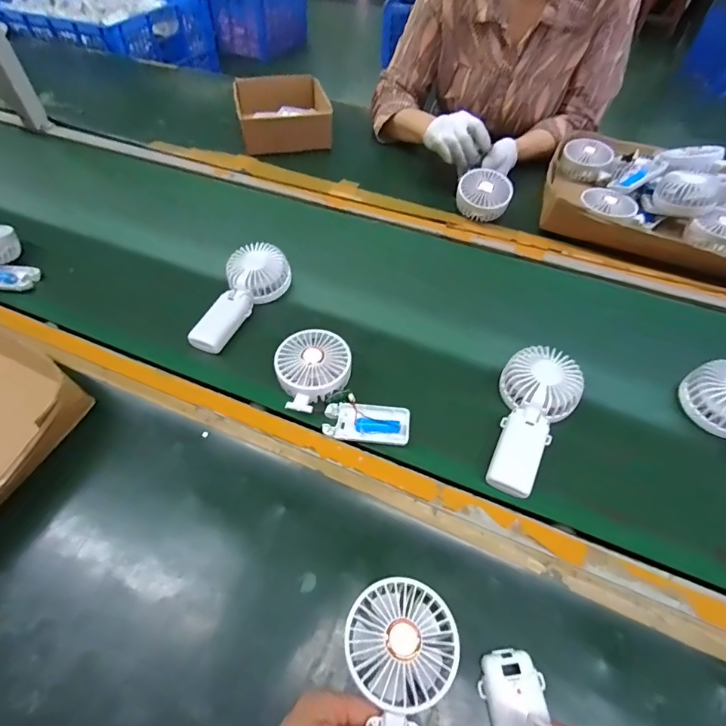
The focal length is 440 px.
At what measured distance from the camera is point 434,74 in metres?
0.953

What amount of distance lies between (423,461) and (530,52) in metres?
0.795

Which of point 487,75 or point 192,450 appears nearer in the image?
point 192,450

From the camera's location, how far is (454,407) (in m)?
0.652

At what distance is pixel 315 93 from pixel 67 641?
107.2 centimetres

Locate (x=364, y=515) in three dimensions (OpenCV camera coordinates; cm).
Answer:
(0.2, 14.9, 43.4)

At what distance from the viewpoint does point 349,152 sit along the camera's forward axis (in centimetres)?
93.6

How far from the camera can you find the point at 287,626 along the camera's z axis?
38.4 centimetres

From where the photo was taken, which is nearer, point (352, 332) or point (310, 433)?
point (310, 433)

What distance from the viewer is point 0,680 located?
360 millimetres

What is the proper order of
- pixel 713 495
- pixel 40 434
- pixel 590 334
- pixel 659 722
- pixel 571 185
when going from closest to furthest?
pixel 659 722
pixel 40 434
pixel 713 495
pixel 590 334
pixel 571 185

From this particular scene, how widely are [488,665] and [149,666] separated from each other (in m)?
0.279

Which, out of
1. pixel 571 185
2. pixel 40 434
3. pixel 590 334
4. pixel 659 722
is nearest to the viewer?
pixel 659 722

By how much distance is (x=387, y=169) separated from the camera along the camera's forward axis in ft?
3.111

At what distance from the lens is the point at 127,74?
1.212 meters

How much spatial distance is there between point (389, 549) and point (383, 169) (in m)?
0.793

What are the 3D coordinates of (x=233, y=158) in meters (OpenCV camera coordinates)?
(-0.250, -0.396, 0.856)

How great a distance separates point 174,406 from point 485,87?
2.792ft

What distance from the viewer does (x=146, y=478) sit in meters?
0.461

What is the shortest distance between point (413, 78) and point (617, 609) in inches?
38.83

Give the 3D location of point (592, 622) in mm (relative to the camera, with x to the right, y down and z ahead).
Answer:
(198, 225, 384)

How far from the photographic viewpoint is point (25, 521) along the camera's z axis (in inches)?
17.55

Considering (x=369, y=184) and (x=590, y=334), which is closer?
(x=590, y=334)
